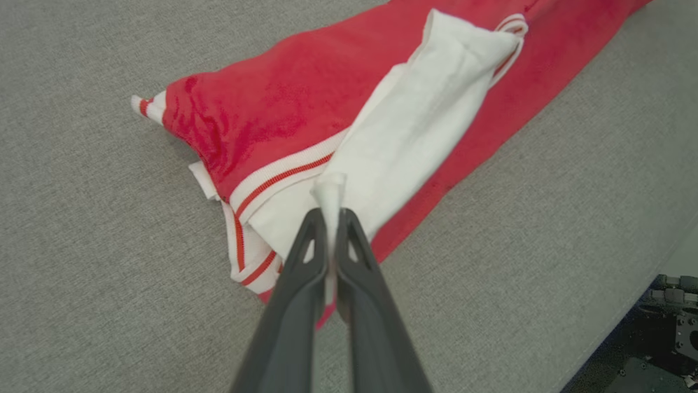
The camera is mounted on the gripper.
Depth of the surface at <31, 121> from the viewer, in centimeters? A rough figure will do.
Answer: 19
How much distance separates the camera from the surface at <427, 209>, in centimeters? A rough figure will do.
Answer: 22
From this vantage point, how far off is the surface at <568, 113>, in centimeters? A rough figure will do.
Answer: 27
